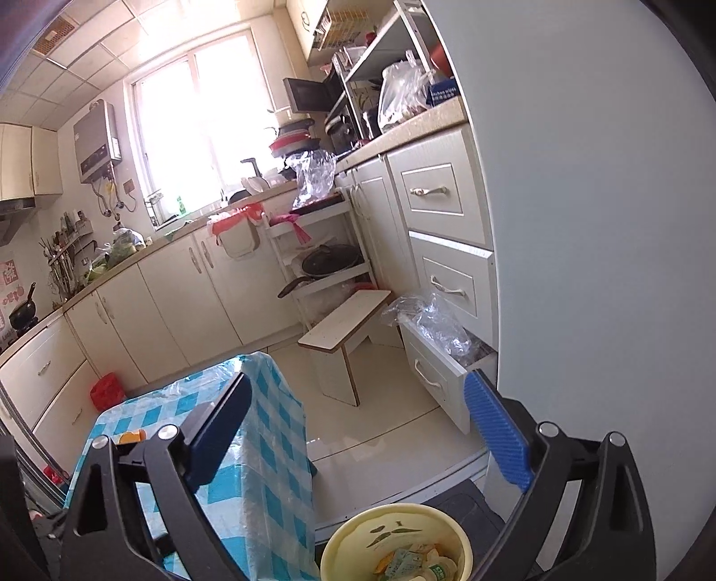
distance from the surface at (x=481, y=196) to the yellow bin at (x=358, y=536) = 61.6 centimetres
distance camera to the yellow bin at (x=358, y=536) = 34.3 centimetres
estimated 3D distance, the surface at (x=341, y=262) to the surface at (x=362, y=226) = 19.6 centimetres
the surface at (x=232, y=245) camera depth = 112.0 centimetres
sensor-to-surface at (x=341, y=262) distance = 121.4 centimetres
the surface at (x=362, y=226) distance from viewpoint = 110.4 centimetres
